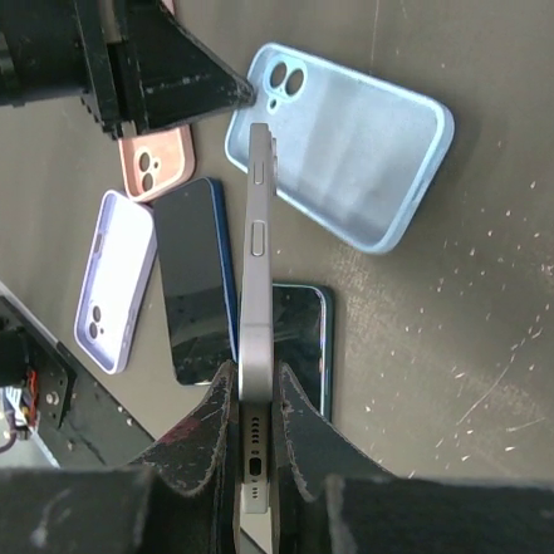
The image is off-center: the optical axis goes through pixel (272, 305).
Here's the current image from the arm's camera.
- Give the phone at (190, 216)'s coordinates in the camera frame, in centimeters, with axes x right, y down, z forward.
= [-5.9, -6.4, 35.5]
